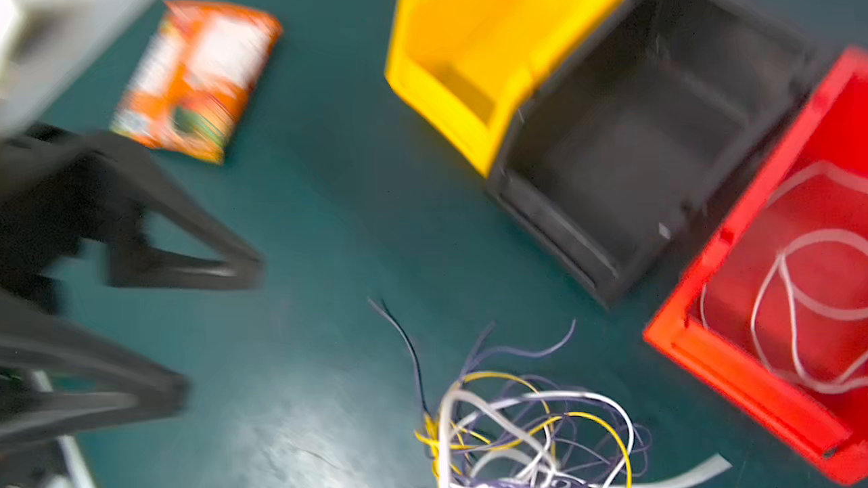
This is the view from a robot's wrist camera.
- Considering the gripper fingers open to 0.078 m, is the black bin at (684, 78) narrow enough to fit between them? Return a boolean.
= false
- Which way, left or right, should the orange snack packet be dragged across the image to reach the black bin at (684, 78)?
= right
